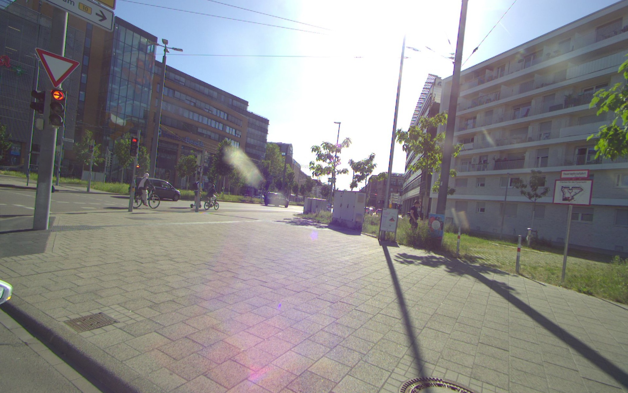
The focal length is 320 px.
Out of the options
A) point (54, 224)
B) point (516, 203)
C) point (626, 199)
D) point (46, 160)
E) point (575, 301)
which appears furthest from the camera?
point (46, 160)

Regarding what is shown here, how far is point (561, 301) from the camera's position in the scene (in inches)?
231

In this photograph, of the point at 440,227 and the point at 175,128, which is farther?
the point at 175,128

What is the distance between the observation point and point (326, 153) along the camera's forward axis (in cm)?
2453

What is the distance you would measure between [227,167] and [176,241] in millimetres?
28538

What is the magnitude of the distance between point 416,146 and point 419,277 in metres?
9.55

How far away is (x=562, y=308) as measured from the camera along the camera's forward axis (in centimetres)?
541

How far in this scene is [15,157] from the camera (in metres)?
48.3

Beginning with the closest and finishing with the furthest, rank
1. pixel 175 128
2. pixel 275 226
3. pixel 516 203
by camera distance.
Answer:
pixel 275 226 < pixel 516 203 < pixel 175 128

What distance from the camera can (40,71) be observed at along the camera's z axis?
7.29m

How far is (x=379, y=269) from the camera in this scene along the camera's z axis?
275 inches

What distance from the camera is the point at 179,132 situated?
7605cm

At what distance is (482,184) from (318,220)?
3029cm

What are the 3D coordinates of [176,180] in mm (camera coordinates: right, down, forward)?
(-33061, -5652, 76668)

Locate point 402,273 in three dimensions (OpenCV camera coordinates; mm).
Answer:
(1817, 1375, 6744)

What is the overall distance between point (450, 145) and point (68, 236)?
11.8 meters

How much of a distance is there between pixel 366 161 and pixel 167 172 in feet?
191

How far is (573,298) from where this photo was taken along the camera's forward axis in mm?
6210

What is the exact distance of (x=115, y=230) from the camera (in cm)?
860

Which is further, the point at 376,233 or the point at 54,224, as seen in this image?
the point at 376,233

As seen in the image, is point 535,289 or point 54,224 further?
point 54,224

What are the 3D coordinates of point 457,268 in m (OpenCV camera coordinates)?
(3.61, 1.54, 8.18)

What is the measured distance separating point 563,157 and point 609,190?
5.00 meters
